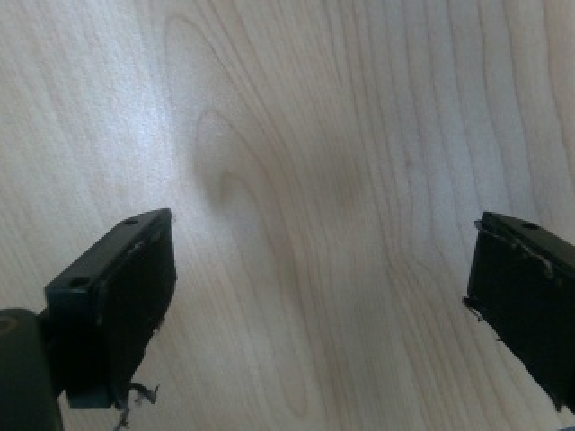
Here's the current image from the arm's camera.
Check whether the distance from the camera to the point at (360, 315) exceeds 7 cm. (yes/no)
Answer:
yes
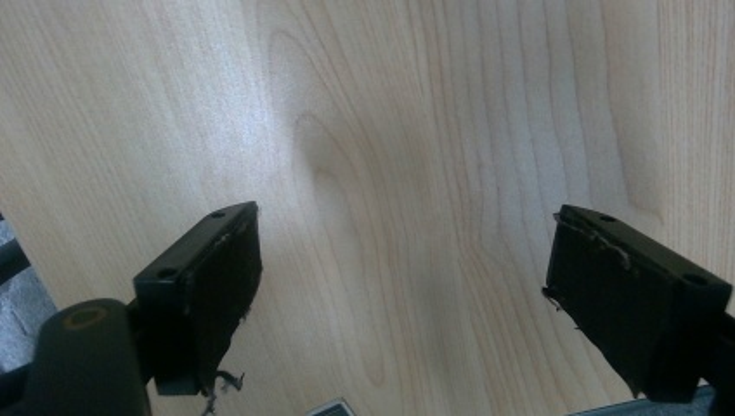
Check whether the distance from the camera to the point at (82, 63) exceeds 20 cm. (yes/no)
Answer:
no
